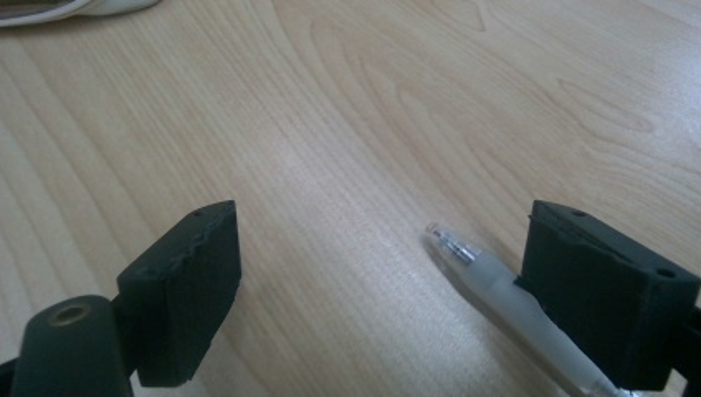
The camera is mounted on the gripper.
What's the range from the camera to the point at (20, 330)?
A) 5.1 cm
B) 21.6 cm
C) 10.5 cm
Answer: C
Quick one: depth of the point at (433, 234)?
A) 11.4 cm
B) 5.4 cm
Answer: A
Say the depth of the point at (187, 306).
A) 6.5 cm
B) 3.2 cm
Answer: A
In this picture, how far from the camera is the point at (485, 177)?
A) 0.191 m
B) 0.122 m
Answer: B
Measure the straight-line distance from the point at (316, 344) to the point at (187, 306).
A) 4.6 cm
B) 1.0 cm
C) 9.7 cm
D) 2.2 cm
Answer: A
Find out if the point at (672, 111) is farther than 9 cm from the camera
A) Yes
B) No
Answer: A
